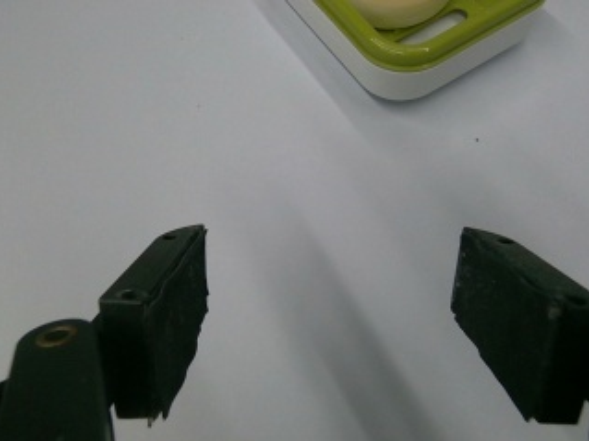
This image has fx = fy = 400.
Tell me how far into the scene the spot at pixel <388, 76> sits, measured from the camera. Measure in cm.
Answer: 17.7
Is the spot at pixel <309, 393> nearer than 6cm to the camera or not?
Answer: no
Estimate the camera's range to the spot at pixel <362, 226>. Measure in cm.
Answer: 17.3
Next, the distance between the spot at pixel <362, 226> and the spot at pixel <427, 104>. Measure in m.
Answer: 0.070
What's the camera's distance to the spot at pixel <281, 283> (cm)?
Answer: 16.9
